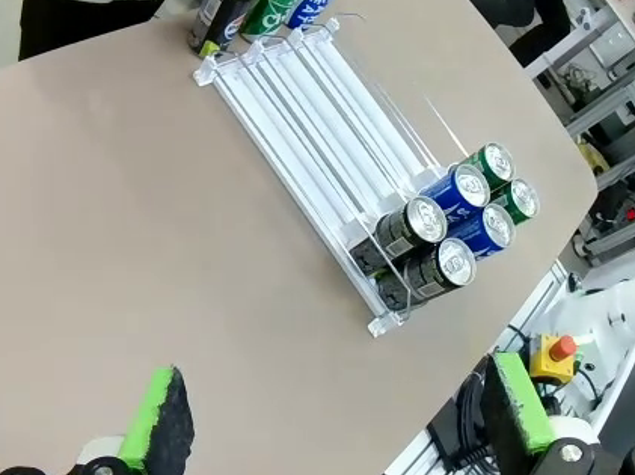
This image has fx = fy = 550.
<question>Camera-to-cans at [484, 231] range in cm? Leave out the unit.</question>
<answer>57.3</answer>
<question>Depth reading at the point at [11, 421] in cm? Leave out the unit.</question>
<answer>40.5</answer>
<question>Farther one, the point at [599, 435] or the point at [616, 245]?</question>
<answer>point at [616, 245]</answer>
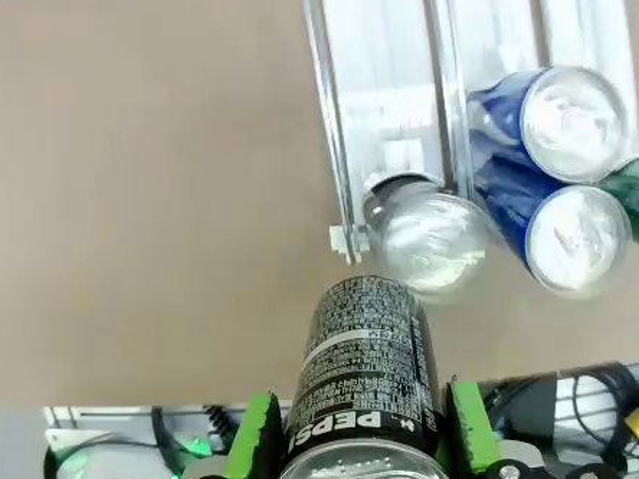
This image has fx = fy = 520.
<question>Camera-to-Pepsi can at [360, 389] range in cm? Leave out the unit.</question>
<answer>13.8</answer>
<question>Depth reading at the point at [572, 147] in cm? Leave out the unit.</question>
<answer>20.7</answer>
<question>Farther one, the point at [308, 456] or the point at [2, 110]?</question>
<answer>point at [2, 110]</answer>
